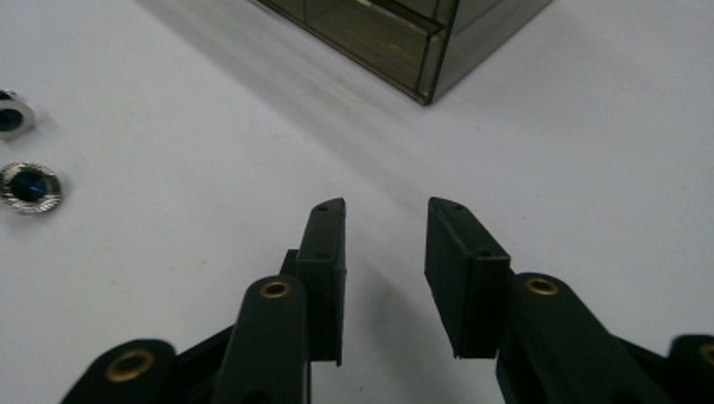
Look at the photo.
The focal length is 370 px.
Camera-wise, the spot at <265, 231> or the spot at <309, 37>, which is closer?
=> the spot at <265, 231>
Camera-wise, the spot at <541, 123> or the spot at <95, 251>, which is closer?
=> the spot at <95, 251>
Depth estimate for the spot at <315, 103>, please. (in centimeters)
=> 16.7 centimetres
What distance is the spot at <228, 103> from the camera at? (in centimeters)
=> 16.4 centimetres
